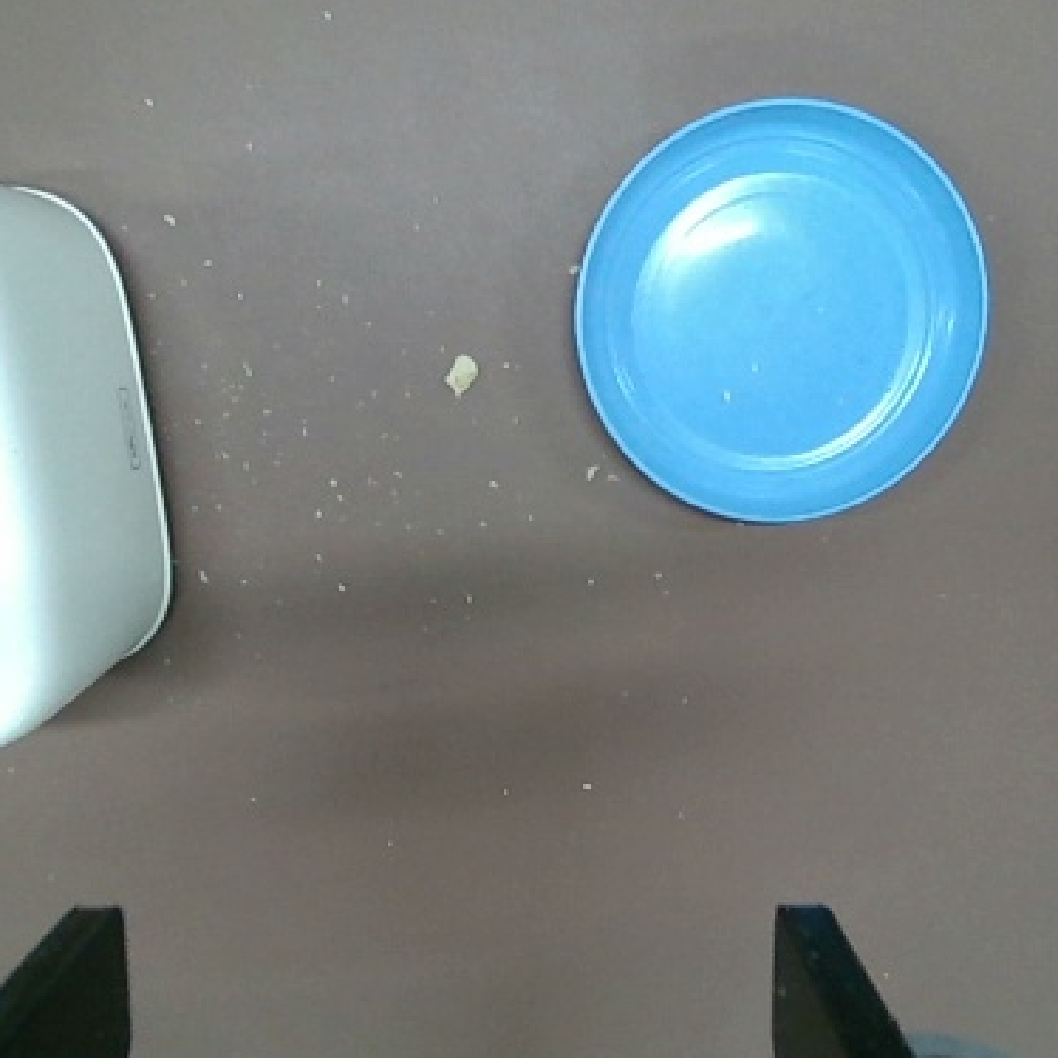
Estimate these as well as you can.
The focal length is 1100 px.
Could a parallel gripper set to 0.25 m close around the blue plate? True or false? true
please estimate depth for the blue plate around 0.533 m
